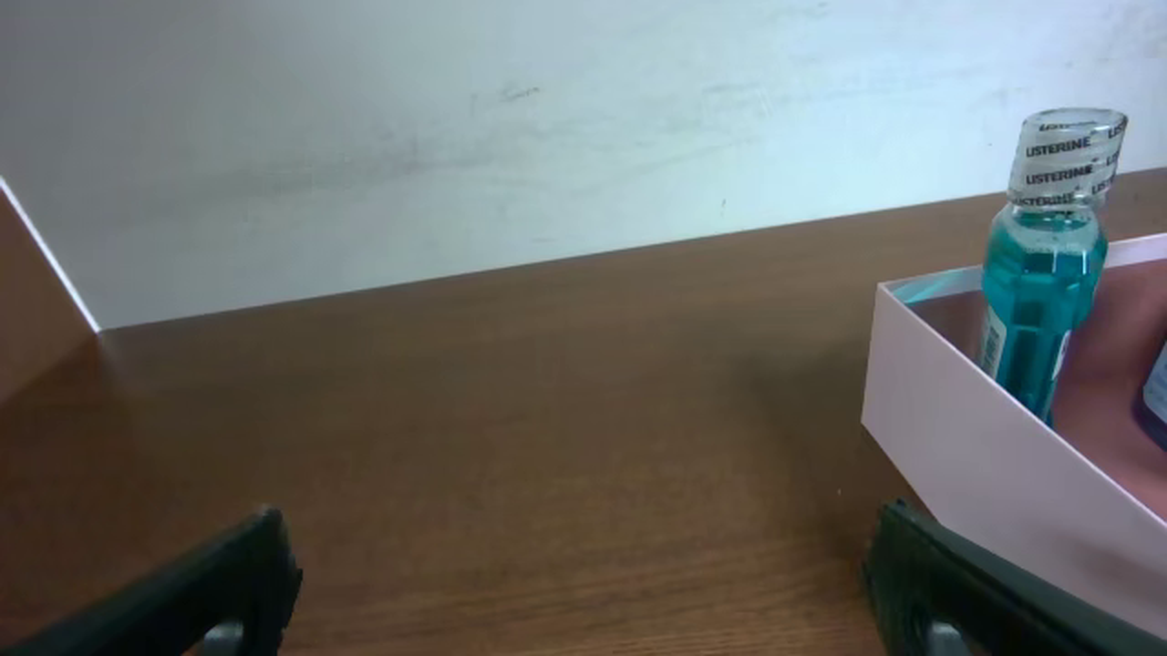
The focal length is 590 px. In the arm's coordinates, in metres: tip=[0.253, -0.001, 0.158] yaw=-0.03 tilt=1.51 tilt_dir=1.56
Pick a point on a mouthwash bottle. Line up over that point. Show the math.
Mouthwash bottle: at (1047, 237)
Going straight down, the gripper lands: below the image
Gap right in the image ~ 0.184 m
Gap up in the image ~ 0.161 m
Image right, in the arm's axes = (cos(yaw), sin(yaw)) = (cos(-0.03), sin(-0.03)) = (1.000, -0.030)
Image up, in the arm's axes = (-sin(yaw), cos(yaw)) = (0.030, 1.000)
Move = gap right * image right + gap up * image up = 0.184 * (1.000, -0.030) + 0.161 * (0.030, 1.000) = (0.189, 0.155) m
Goal = tip + move = (0.253, -0.001) + (0.189, 0.155) = (0.442, 0.154) m
Length of the move = sqrt(0.189**2 + 0.155**2) = 0.244 m
Already lined up (within 0.02 m)? 0.244 >= 0.02, so no
